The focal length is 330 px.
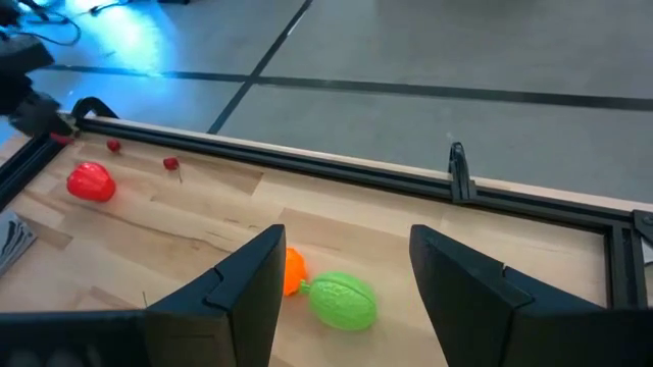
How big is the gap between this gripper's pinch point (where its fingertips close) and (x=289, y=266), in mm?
249

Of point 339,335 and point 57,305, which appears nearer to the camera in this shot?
point 339,335

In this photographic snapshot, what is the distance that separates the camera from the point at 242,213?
44.2cm

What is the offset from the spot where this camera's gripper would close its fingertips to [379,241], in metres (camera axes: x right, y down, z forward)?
(0.050, 0.047, 0.266)

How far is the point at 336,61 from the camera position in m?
2.157

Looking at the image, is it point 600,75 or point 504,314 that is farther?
point 600,75

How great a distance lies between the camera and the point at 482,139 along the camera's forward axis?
5.110ft

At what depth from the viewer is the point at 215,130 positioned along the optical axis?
6.635 feet

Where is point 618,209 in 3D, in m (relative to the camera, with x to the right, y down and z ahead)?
(0.284, 0.026, 0.319)

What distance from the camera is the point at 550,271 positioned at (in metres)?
0.316

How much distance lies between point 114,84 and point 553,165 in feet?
10.002

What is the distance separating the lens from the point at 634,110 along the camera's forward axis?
1.468m

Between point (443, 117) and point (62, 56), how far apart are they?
12.022ft

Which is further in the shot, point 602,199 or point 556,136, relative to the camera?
point 556,136

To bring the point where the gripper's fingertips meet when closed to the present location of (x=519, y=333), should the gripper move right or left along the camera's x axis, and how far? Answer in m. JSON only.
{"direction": "right", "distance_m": 0.024}

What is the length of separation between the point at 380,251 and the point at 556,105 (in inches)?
65.56

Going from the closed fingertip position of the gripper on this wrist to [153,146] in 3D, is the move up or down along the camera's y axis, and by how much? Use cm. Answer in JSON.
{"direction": "up", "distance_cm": 8.2}

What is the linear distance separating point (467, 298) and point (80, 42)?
14.425ft

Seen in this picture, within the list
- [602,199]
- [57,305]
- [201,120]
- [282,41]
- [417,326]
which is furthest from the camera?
[282,41]

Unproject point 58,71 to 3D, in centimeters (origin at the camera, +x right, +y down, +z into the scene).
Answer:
(-248.8, -103.7, 306.5)

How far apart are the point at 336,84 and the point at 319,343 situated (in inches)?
73.21

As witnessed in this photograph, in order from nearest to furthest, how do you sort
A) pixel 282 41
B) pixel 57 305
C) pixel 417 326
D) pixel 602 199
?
1. pixel 417 326
2. pixel 602 199
3. pixel 57 305
4. pixel 282 41

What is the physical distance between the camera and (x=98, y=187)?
498 millimetres

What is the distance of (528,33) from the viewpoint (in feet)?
6.283

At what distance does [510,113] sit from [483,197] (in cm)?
149.6

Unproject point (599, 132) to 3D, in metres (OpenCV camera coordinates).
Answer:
(1.204, -0.224, 1.445)

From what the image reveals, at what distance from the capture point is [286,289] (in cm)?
34.2
